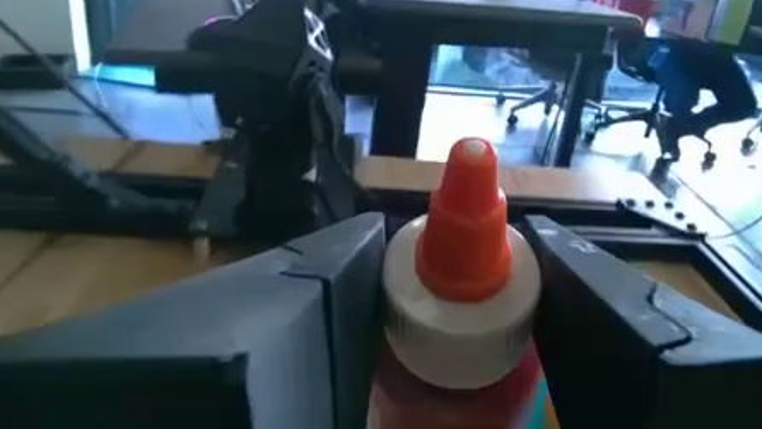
**Homework: in the wrist camera image, how far above or below the gripper axis is the orange-red cap?**
Up: 1.7 cm

**Figure out the distance from the fingertips to the white collar.**
Around 2.4 cm

